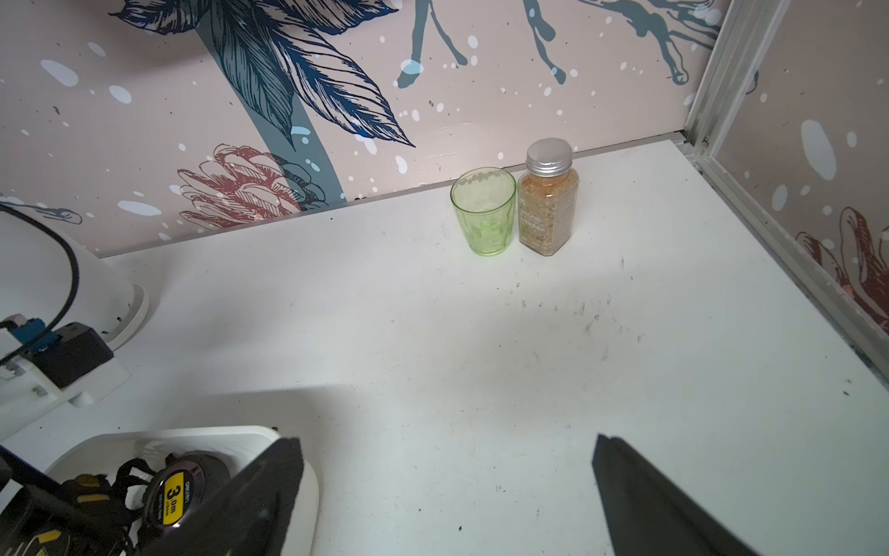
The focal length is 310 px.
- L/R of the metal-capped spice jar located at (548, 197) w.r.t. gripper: right
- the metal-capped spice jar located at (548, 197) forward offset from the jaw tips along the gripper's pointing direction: 24.8 cm
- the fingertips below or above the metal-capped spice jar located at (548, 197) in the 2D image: below
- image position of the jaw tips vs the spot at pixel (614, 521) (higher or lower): higher
